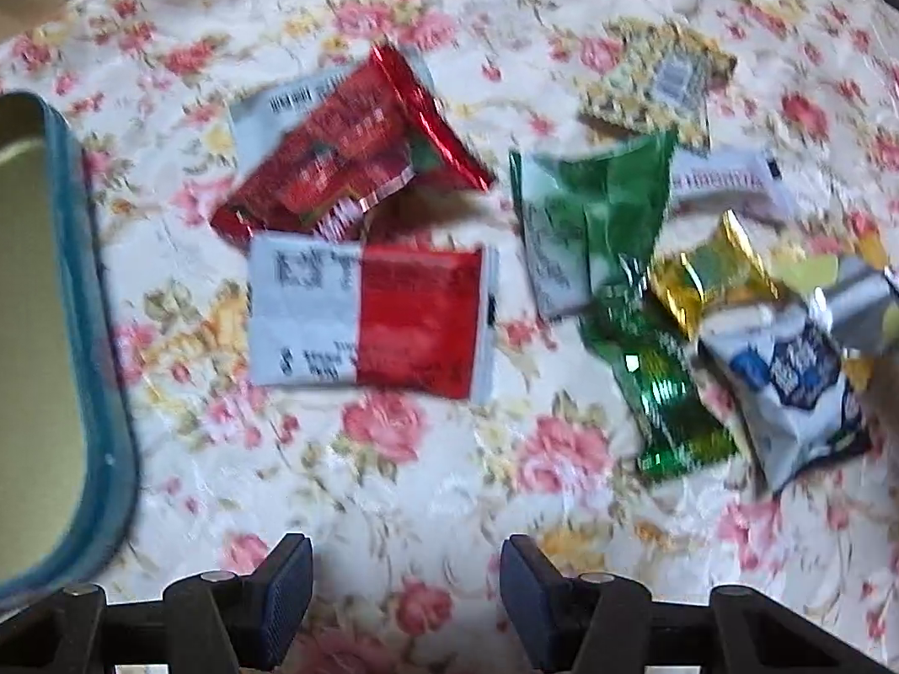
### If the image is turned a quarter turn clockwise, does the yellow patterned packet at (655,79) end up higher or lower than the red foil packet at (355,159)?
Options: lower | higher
lower

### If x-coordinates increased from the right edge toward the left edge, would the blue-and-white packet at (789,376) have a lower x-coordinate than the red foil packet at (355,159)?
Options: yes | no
yes

